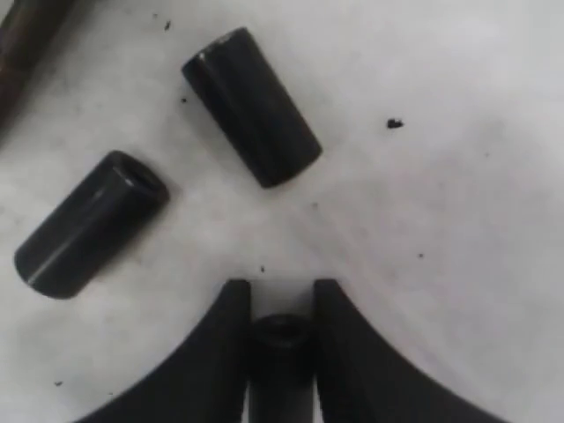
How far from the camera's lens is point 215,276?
11.6cm

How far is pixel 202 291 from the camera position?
0.117 meters

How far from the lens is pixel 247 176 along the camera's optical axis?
111 millimetres

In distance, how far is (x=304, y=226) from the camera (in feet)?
0.378

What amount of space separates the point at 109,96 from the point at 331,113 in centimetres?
5.4

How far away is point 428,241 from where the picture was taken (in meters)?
0.119

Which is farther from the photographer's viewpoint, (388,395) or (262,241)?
(262,241)

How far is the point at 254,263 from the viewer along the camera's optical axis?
0.116 m

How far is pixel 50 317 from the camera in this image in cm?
11.5

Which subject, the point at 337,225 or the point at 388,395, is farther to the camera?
the point at 337,225

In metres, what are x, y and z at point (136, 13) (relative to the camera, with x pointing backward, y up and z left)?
(-0.100, 0.041, 0.034)

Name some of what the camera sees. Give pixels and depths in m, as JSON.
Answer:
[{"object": "white bench", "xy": [458, 203], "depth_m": 0.118}, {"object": "black sleeve", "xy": [280, 345], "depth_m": 0.099}]

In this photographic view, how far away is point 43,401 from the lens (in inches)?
4.73

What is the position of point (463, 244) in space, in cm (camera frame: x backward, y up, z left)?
(-12.1, -1.5, -5.0)

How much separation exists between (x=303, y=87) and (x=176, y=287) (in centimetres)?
6.2

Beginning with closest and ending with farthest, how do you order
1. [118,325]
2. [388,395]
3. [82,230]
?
[388,395], [82,230], [118,325]

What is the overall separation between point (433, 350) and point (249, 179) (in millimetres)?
74

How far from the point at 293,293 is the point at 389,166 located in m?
0.043
